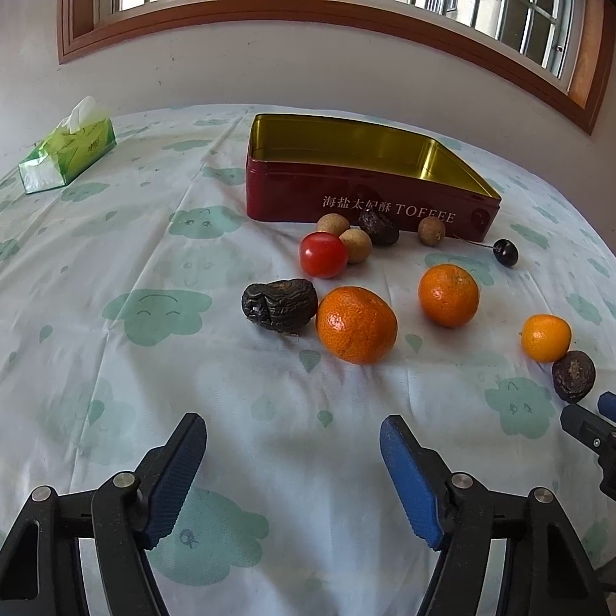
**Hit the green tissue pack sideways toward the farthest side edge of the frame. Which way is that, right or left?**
right

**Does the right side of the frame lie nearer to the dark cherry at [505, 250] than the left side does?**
yes

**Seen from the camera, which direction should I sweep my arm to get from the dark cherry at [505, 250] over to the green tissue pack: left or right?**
left

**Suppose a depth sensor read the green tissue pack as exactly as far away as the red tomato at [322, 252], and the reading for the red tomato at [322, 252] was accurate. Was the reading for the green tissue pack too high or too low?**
too low

